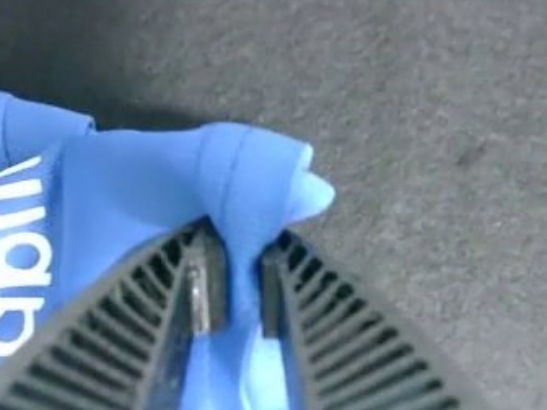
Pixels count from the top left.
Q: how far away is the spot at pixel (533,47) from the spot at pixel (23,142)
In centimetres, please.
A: 14.0 centimetres
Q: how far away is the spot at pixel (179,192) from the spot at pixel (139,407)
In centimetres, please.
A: 5.6 centimetres
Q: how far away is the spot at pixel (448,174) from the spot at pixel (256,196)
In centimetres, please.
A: 9.1 centimetres
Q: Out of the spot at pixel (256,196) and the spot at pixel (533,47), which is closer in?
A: The spot at pixel (256,196)
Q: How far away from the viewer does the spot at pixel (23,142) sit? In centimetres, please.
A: 16.2 centimetres
